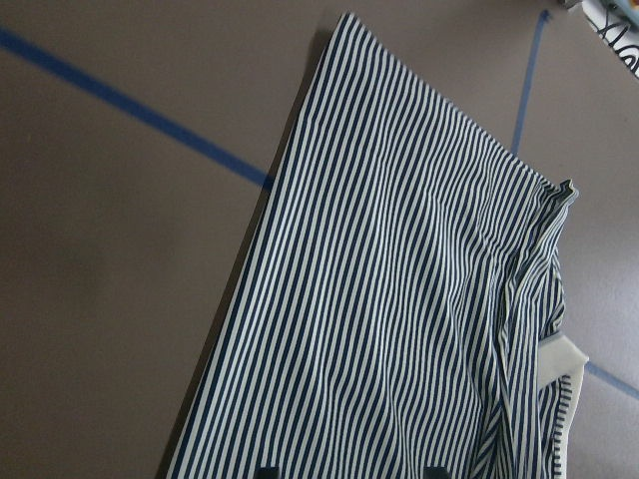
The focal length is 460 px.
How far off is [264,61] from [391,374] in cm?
23.4

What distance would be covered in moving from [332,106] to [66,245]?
0.19 meters

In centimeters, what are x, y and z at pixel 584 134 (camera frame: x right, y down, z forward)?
(29.6, -12.1, 51.9)

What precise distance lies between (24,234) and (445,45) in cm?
35.8

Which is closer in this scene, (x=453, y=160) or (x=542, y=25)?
(x=453, y=160)

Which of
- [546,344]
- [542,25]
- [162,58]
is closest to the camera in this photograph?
[162,58]

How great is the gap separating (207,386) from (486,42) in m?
0.40

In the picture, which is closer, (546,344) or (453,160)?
(453,160)

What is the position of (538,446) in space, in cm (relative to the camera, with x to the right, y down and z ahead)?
(18.6, 17.4, 39.4)

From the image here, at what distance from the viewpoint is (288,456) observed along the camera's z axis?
281 millimetres

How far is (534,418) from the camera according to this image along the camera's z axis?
0.40 m

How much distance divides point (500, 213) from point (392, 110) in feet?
0.47

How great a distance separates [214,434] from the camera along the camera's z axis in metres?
0.26

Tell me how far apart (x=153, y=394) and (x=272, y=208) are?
12.8 centimetres

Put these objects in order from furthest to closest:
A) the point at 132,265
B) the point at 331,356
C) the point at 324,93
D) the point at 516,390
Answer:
the point at 516,390, the point at 324,93, the point at 331,356, the point at 132,265

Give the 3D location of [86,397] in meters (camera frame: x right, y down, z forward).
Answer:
(-0.116, 0.077, 0.230)

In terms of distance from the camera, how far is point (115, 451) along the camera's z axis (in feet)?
0.76

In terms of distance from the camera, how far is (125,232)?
0.818 feet

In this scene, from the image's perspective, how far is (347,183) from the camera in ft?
1.08

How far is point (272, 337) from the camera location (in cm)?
28.4

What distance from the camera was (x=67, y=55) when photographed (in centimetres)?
24.5

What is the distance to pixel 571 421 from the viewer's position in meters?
0.43

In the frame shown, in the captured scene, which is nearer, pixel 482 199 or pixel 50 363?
pixel 50 363
